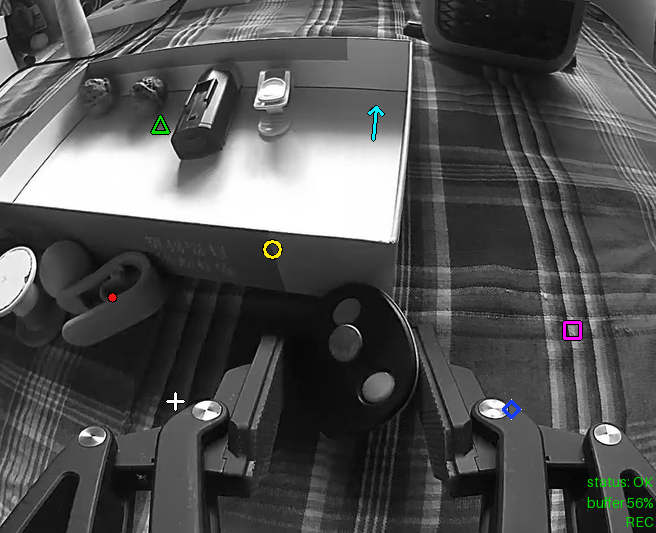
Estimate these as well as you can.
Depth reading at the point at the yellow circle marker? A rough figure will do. 121 millimeters
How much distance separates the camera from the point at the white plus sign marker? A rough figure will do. 123 millimeters
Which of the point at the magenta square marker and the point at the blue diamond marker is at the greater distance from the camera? The point at the magenta square marker
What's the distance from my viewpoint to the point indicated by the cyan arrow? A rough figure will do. 205 millimeters
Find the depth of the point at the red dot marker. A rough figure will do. 129 millimeters
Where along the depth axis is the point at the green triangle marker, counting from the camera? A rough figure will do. 217 millimeters
